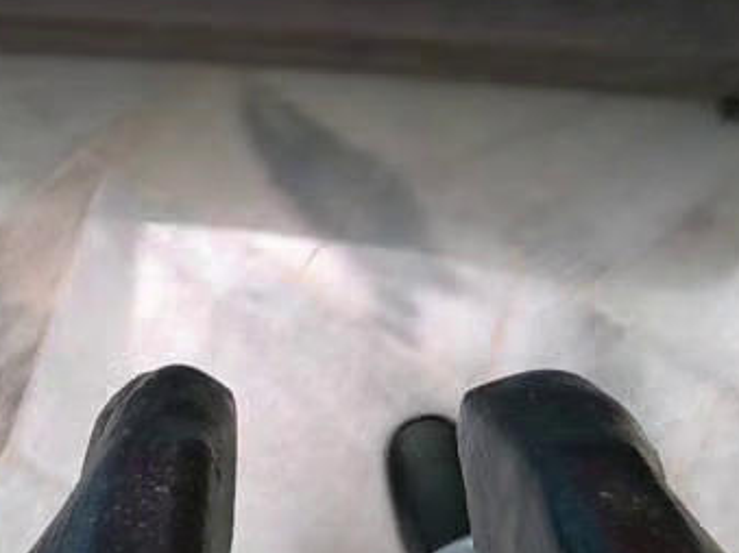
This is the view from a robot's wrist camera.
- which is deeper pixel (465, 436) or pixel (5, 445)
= pixel (5, 445)
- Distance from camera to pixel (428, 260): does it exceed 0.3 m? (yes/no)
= Yes
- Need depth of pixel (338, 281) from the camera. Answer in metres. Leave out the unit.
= 0.652
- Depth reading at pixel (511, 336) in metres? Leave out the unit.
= 0.644
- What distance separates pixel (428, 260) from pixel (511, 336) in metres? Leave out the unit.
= 0.081
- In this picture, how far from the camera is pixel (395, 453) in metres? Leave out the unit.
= 0.623
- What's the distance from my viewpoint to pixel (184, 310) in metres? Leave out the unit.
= 0.654
